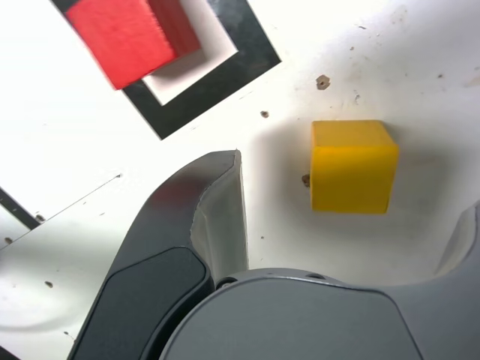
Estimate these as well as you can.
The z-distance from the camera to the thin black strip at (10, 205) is 10.8 inches.
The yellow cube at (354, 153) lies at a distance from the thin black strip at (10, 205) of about 12.0 inches.
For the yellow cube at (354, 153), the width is 1.5 inches.
